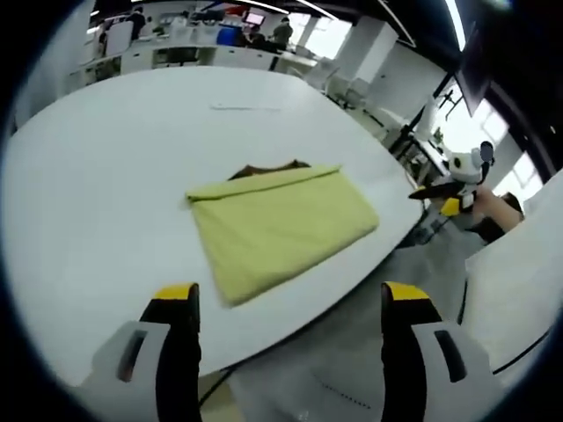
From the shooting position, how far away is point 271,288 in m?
0.242

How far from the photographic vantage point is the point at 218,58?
1.584 meters

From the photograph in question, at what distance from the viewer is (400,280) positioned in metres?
0.328

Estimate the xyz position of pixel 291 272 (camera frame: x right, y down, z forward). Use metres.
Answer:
(0.004, 0.093, 0.258)

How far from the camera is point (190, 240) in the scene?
23.7 centimetres

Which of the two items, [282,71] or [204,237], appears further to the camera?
[282,71]

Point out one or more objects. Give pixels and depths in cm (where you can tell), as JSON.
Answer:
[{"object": "round white tabletop", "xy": [106, 177]}, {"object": "dark brown strip", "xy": [251, 171], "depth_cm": 35.3}, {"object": "folded yellow-green garment", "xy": [281, 222], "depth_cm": 30.5}]

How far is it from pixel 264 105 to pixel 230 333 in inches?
25.64

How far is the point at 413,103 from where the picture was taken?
10.677ft

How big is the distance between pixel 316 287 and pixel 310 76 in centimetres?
256.5

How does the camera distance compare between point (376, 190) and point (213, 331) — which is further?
point (376, 190)

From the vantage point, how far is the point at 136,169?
0.261 meters

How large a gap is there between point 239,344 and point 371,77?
4.982 m

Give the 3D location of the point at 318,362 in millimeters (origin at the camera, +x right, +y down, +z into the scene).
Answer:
(41, 219, 194)

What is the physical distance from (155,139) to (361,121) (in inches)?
164.01

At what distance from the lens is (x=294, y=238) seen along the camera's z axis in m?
0.294

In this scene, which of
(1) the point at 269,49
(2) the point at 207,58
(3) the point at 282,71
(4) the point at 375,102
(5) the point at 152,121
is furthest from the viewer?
(4) the point at 375,102

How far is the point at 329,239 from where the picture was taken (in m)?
0.318
